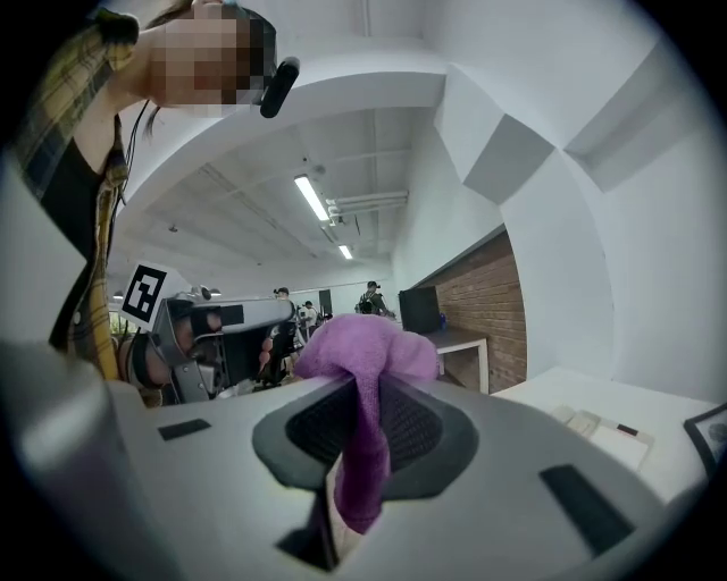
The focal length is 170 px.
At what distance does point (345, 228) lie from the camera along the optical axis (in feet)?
12.168

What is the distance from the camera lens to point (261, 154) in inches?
68.24

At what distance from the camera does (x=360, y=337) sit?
10.3cm

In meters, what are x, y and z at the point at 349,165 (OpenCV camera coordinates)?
(-0.267, -1.772, 2.213)

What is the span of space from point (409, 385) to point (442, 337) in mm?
1627

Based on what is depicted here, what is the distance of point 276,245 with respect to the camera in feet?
13.268

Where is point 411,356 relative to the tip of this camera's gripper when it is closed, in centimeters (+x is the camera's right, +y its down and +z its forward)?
(3.7, -0.4, 0.3)

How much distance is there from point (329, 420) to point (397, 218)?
13.405ft

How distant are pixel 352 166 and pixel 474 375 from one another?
119.94 inches

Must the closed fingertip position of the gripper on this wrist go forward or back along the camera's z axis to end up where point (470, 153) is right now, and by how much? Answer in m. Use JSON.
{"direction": "forward", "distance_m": 0.464}

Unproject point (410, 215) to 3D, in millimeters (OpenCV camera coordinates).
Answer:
(713, -1165, 2671)

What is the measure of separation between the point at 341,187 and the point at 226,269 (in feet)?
13.716

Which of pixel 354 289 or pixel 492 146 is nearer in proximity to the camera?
pixel 492 146

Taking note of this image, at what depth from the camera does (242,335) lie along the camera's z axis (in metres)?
0.170

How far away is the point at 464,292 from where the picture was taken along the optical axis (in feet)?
5.164

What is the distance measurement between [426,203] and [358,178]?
51.73 inches

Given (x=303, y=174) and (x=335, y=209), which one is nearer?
(x=303, y=174)

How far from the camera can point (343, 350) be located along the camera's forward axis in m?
0.102

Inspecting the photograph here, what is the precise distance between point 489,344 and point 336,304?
385.5cm

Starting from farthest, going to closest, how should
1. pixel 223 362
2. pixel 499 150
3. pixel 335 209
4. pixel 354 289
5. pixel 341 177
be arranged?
pixel 354 289 → pixel 335 209 → pixel 341 177 → pixel 499 150 → pixel 223 362

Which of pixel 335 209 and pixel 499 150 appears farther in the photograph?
pixel 335 209

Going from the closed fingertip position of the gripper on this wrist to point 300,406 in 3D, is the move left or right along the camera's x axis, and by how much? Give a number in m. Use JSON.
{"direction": "left", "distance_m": 0.021}

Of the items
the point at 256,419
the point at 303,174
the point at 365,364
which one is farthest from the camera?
the point at 303,174

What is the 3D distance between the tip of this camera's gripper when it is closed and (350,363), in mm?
11

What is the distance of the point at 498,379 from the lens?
105.2cm

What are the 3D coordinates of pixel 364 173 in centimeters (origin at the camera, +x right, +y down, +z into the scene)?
(-5.3, -175.7, 239.8)

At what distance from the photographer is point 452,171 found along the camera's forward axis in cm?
112.8
